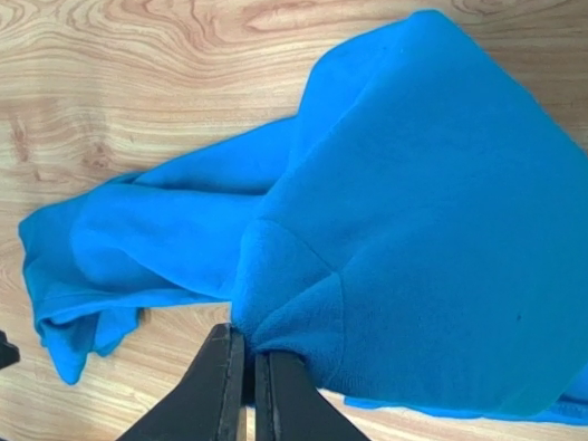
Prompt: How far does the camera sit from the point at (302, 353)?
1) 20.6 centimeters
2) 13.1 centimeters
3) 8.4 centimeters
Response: 2

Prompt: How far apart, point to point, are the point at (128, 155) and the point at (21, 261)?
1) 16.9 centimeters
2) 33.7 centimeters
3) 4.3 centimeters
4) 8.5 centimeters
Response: 1

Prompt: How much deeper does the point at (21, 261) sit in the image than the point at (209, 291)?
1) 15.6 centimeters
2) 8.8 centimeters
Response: 1

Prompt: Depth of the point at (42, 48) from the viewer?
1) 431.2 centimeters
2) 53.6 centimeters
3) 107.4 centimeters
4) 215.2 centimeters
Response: 2

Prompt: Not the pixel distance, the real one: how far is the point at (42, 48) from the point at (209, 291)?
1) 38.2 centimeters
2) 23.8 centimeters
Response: 2

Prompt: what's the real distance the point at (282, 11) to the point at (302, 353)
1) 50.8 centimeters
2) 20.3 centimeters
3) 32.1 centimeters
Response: 3

